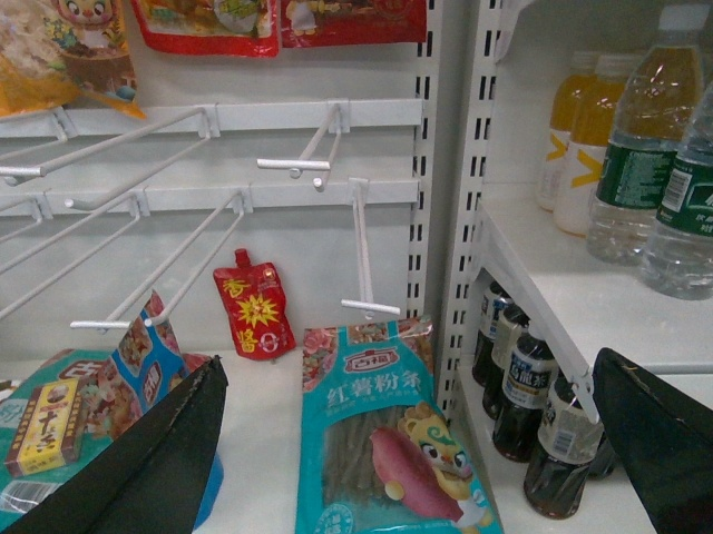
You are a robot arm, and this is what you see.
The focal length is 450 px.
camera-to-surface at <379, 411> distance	53.0 cm
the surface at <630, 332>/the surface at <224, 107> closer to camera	the surface at <630, 332>
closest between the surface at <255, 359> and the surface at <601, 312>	the surface at <601, 312>
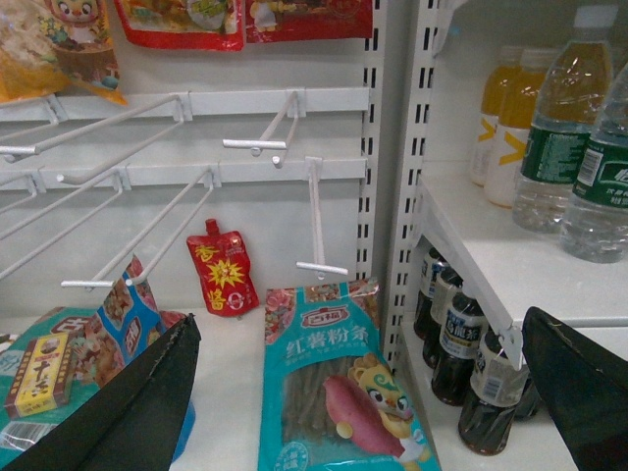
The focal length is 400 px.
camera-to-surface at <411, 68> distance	53.6 cm
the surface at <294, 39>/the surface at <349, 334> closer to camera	the surface at <294, 39>
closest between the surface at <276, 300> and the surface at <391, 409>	the surface at <391, 409>
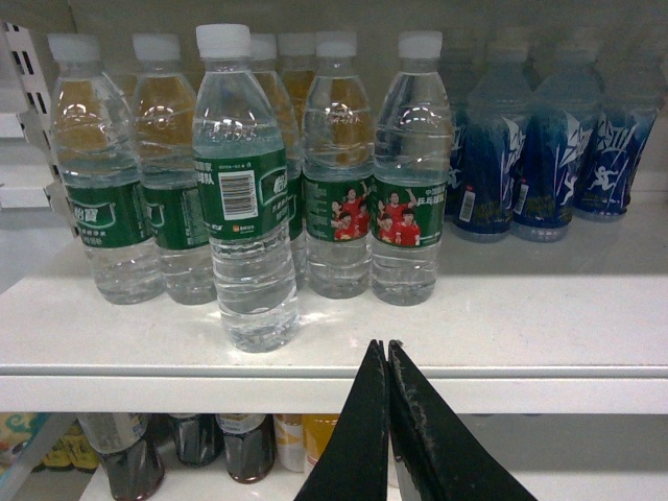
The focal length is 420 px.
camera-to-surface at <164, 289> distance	40.3 cm
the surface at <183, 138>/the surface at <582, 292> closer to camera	the surface at <183, 138>
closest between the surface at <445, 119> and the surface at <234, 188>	the surface at <234, 188>
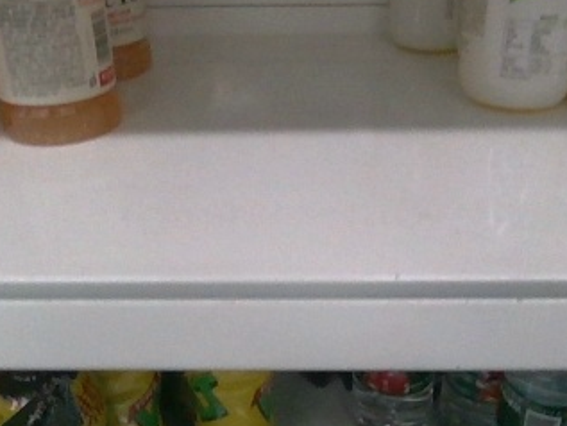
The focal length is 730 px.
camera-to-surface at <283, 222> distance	30.7 cm
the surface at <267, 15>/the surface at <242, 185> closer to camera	the surface at <242, 185>
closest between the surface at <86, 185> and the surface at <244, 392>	the surface at <86, 185>
